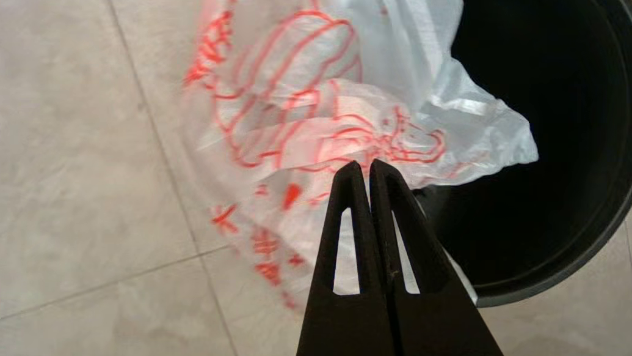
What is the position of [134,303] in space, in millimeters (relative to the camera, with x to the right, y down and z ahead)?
(-230, 160, 510)

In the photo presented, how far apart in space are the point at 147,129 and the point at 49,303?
25.0cm

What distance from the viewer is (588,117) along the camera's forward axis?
29.6cm

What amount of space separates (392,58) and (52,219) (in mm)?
458

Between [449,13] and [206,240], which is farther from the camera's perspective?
[206,240]

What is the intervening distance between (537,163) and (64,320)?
0.56 m

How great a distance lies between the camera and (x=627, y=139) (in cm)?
26.9

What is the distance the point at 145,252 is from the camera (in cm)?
50.6

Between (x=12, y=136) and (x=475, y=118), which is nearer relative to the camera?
(x=475, y=118)

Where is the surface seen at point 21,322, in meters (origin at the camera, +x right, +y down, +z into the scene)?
(-0.366, 0.180, 0.503)

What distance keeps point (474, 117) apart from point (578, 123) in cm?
8.3

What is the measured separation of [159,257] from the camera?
50.9 cm

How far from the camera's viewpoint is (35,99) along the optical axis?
483 millimetres

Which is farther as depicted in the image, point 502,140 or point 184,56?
point 184,56

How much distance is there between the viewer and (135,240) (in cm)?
50.4

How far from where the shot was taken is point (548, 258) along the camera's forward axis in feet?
0.90

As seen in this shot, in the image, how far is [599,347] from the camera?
639 mm

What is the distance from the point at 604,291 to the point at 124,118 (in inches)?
30.12

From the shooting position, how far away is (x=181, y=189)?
0.50m

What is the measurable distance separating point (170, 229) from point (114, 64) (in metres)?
0.20

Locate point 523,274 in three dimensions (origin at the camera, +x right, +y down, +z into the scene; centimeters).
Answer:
(14.6, 6.8, 27.3)
